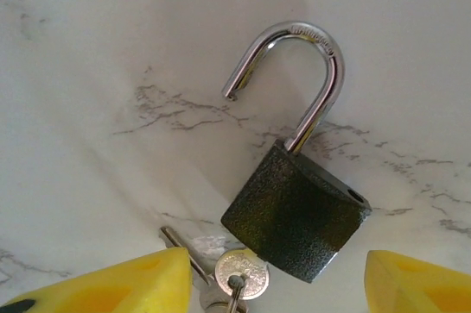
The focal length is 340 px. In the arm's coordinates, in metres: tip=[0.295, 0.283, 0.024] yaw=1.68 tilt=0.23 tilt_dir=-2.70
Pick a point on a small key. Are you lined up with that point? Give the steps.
Small key: at (238, 262)
Where the gripper would land: (278, 266)
Offset right in the picture ≈ -0.014 m
Offset up in the picture ≈ -0.007 m
Picture right, in the arm's axes = (cos(yaw), sin(yaw)) = (cos(1.68), sin(1.68)) = (-0.109, 0.994)
Picture up, in the arm's axes = (-sin(yaw), cos(yaw)) = (-0.994, -0.109)
Move = offset right × picture right + offset up × picture up = -0.014 × (-0.109, 0.994) + (-0.007) × (-0.994, -0.109) = (0.008, -0.013) m
New position = tip + move = (0.295, 0.283) + (0.008, -0.013) = (0.303, 0.270) m
Distance to move = √(0.008² + (-0.013)²) = 0.015 m
Lined up (within 0.02 m)? 0.015 < 0.02, so yes
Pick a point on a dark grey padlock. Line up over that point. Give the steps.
Dark grey padlock: at (292, 214)
Where the gripper would land: (278, 266)
Offset right in the picture ≈ 0.004 m
Offset up in the picture ≈ 0.016 m
Picture right, in the arm's axes = (cos(yaw), sin(yaw)) = (cos(1.68), sin(1.68)) = (-0.109, 0.994)
Picture up, in the arm's axes = (-sin(yaw), cos(yaw)) = (-0.994, -0.109)
Move = offset right × picture right + offset up × picture up = 0.004 × (-0.109, 0.994) + 0.016 × (-0.994, -0.109) = (-0.016, 0.002) m
New position = tip + move = (0.295, 0.283) + (-0.016, 0.002) = (0.279, 0.285) m
Distance to move = √((-0.016)² + 0.002²) = 0.016 m
Lined up before moving (within 0.02 m)? 0.016 < 0.02, so yes
